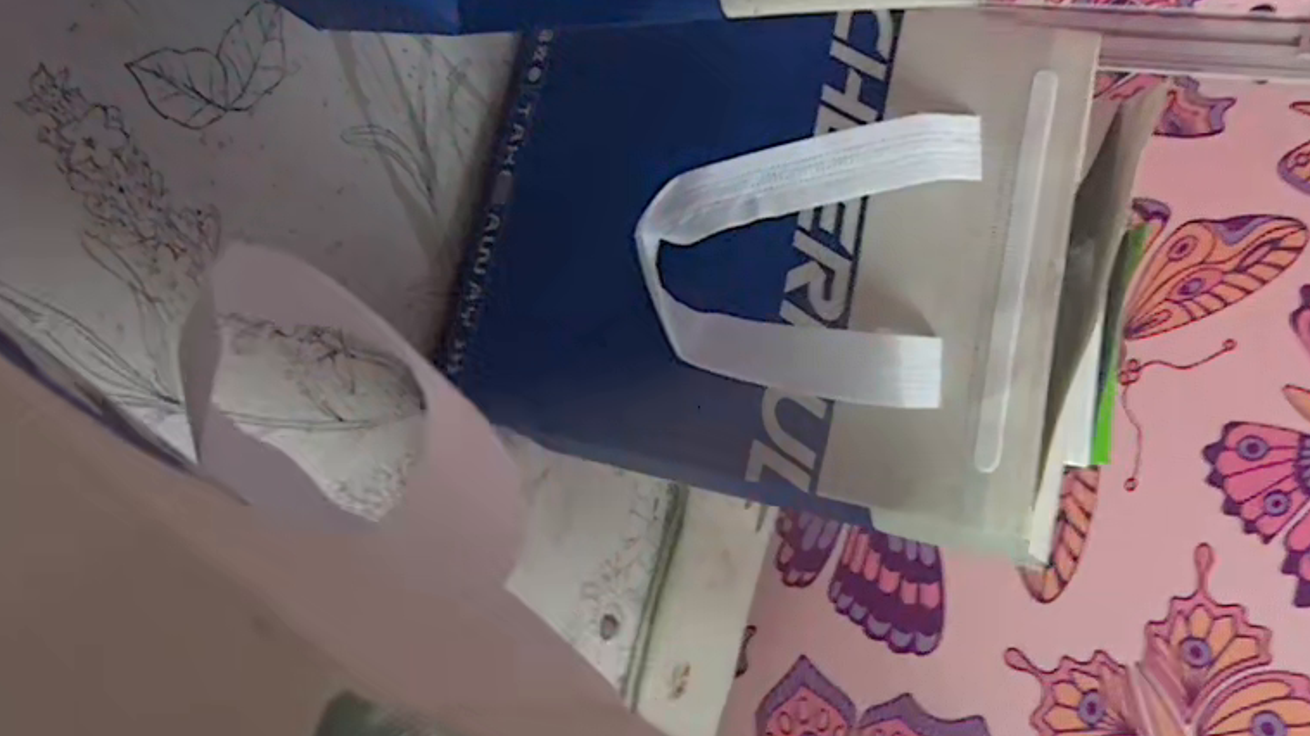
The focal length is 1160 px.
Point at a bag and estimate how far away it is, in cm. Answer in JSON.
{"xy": [854, 361], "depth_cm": 44.8}
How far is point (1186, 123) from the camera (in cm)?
93.2
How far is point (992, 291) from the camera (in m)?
0.453
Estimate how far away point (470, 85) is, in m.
0.531
